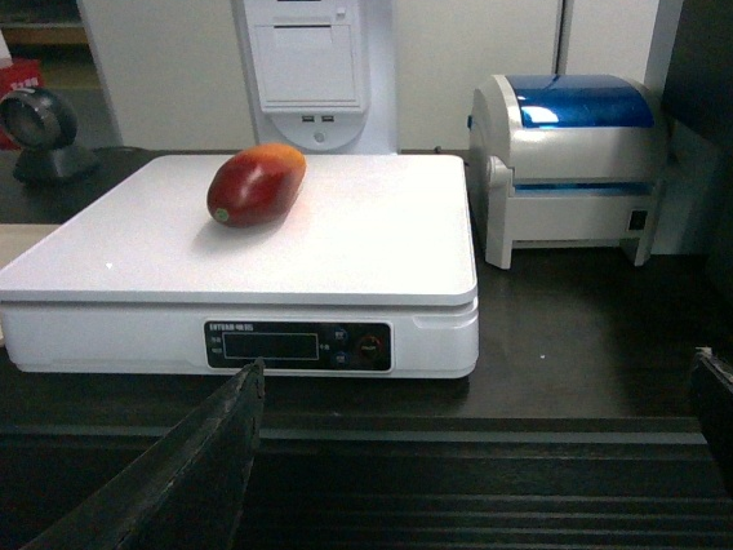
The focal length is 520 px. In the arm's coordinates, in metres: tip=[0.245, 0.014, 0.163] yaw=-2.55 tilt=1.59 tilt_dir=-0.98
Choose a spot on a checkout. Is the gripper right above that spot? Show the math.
Checkout: pixel (516, 493)
Where the gripper would land: below the image
Gap right in the image ≈ 0.064 m
Gap up in the image ≈ 0.190 m
Image right, in the arm's axes = (cos(yaw), sin(yaw)) = (cos(-2.55), sin(-2.55)) = (-0.830, -0.558)
Image up, in the arm's axes = (-sin(yaw), cos(yaw)) = (0.558, -0.830)
Move = gap right × image right + gap up × image up = 0.064 × (-0.830, -0.558) + 0.190 × (0.558, -0.830) = (0.053, -0.193) m
Goal = tip + move = (0.245, 0.014) + (0.053, -0.193) = (0.298, -0.179) m
Distance to move = √(0.053² + (-0.193)²) = 0.200 m
Lined up (within 0.02 m)? 0.200 ≥ 0.02, so no
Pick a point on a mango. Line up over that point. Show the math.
Mango: pixel (257, 185)
Where the gripper would land: below the image
Gap right in the image ≈ -0.141 m
Gap up in the image ≈ 0.305 m
Image right, in the arm's axes = (cos(yaw), sin(yaw)) = (cos(-2.55), sin(-2.55)) = (-0.830, -0.558)
Image up, in the arm's axes = (-sin(yaw), cos(yaw)) = (0.558, -0.830)
Move = gap right × image right + gap up × image up = -0.141 × (-0.830, -0.558) + 0.305 × (0.558, -0.830) = (0.287, -0.174) m
Goal = tip + move = (0.245, 0.014) + (0.287, -0.174) = (0.532, -0.160) m
Distance to move = √(0.287² + (-0.174)²) = 0.336 m
Lined up before moving (within 0.02 m)? 0.336 ≥ 0.02, so no
